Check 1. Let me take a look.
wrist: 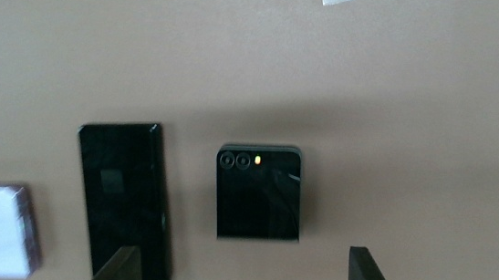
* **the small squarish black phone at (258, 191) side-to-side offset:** 3 mm to the right.
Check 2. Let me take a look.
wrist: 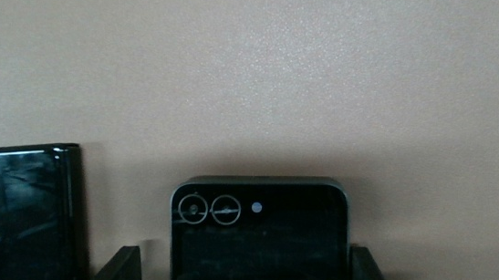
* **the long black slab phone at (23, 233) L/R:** Left.
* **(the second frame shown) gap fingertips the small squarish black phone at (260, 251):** 36 mm.
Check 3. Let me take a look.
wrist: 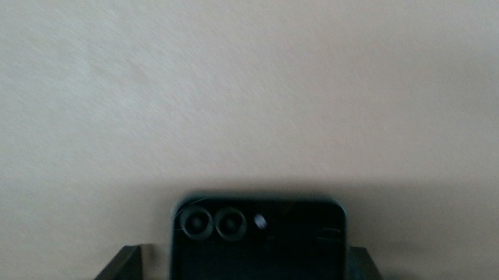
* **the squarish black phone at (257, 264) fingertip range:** 20 mm.
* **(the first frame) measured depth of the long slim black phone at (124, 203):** 313 mm.
